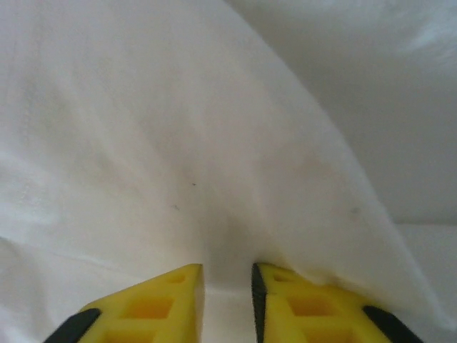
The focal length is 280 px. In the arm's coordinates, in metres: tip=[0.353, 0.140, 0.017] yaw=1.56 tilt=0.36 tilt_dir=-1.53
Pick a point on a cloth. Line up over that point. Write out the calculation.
Cloth: at (178, 143)
Spot straight below the gripper: (233, 270)
Gap right in the image ≈ -0.016 m
Gap up in the image ≈ 0.045 m
Image right, in the arm's axes = (cos(yaw), sin(yaw)) = (cos(1.56), sin(1.56)) = (0.011, 1.000)
Image up, in the arm's axes = (-sin(yaw), cos(yaw)) = (-1.000, 0.011)
Move = gap right · image right + gap up · image up = -0.016 · (0.011, 1.000) + 0.045 · (-1.000, 0.011) = (-0.045, -0.016) m
Target = tip + move = (0.353, 0.140) + (-0.045, -0.016) = (0.308, 0.124) m
Length of the move = √((-0.045)² + (-0.016)²) = 0.048 m
Already lined up (within 0.02 m)? 0.048 ≥ 0.02, so no
